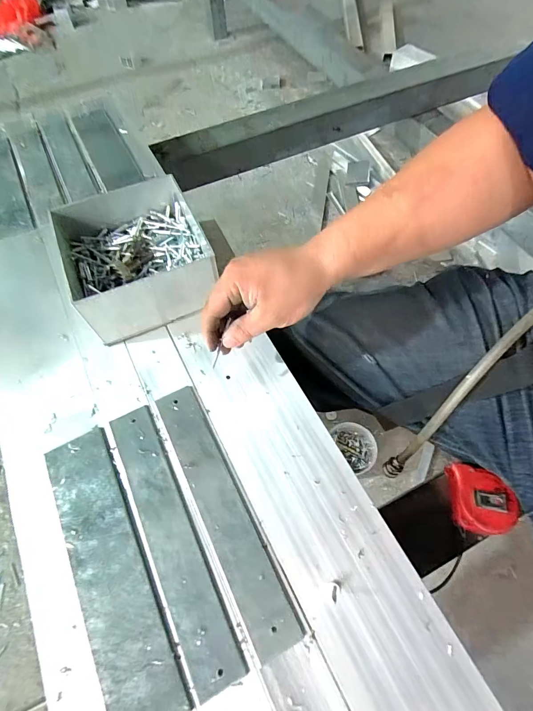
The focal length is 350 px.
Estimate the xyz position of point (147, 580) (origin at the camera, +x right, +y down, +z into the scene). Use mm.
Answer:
(-102, 195, 306)

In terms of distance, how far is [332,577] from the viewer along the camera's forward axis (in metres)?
0.307

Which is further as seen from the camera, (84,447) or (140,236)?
(140,236)

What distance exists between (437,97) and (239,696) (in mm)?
1251

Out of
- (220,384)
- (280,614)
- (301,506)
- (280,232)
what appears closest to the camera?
(280,614)

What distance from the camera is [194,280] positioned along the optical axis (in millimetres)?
392

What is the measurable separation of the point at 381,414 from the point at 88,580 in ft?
1.108

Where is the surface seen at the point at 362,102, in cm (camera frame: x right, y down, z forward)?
(23.6, -62.1, 87.1)

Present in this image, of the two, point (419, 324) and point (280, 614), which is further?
point (419, 324)

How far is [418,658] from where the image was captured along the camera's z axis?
28.1 centimetres

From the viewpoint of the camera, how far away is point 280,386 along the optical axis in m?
0.389

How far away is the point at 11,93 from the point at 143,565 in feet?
6.977

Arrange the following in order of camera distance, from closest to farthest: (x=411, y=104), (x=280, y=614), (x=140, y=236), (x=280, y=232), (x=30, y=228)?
1. (x=280, y=614)
2. (x=140, y=236)
3. (x=30, y=228)
4. (x=411, y=104)
5. (x=280, y=232)

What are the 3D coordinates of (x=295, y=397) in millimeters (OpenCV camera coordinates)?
(31, 46, 385)

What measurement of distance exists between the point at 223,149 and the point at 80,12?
204.4 centimetres

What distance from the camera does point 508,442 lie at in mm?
372

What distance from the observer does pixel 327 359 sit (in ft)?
1.435

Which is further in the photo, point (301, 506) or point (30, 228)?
point (30, 228)

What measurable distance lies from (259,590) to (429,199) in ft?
1.209

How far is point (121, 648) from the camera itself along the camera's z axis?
285 millimetres

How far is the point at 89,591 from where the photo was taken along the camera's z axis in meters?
0.303

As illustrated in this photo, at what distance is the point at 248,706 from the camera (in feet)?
0.881

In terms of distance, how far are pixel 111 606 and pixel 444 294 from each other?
0.450 metres
